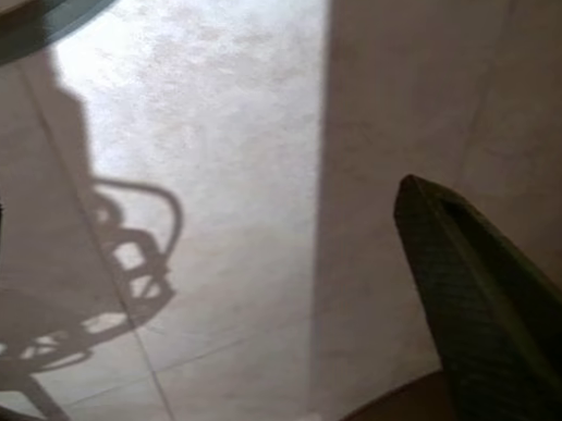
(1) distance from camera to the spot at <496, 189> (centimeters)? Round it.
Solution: 69
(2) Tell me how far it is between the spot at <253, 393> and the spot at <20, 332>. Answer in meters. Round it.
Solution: 0.37
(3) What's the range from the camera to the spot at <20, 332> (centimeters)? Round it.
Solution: 55
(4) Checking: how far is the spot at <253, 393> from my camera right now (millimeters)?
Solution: 855
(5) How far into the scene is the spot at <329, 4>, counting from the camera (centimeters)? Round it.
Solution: 43
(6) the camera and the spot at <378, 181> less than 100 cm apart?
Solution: Yes.
